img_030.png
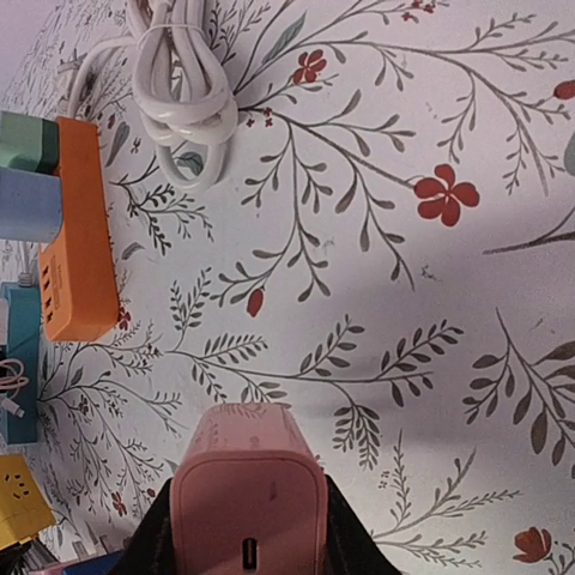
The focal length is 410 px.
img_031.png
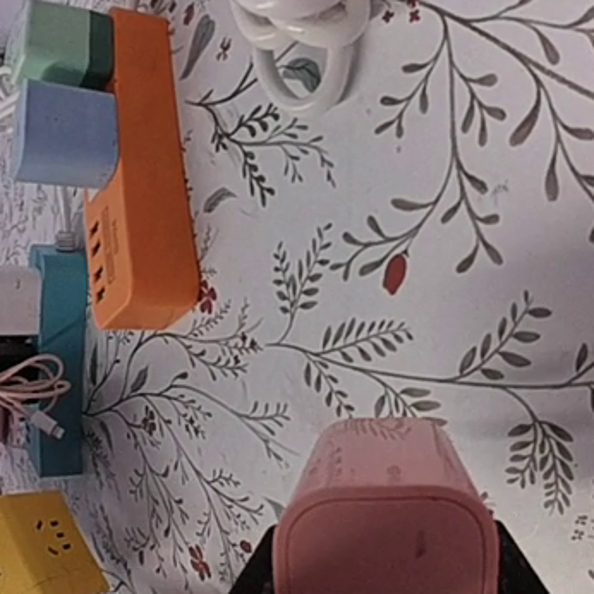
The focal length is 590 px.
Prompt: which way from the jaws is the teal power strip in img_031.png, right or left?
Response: Left

